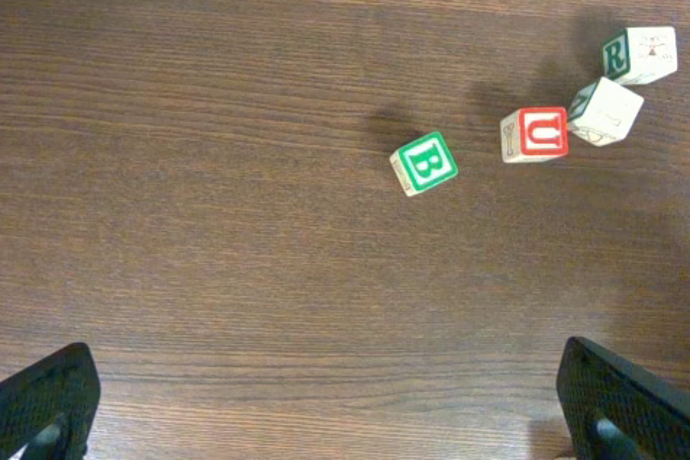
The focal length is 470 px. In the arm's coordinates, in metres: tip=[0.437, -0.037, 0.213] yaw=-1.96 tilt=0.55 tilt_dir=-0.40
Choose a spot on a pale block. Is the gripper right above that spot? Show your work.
Pale block: at (606, 106)
Spot straight below the gripper: (325, 282)
Error right in the image ≈ 0.176 m
Error up in the image ≈ 0.113 m
Image right, in the arm's axes = (cos(yaw), sin(yaw)) = (cos(-1.96), sin(-1.96)) = (-0.379, -0.925)
Image up, in the arm's axes = (-sin(yaw), cos(yaw)) = (0.925, -0.379)
Move = error right × image right + error up × image up = 0.176 × (-0.379, -0.925) + 0.113 × (0.925, -0.379) = (0.038, -0.206) m
Target = tip + move = (0.437, -0.037) + (0.038, -0.206) = (0.475, -0.243) m
Length of the move = √(0.038² + (-0.206)²) = 0.209 m
Lined up (within 0.02 m)? 0.209 ≥ 0.02, so no
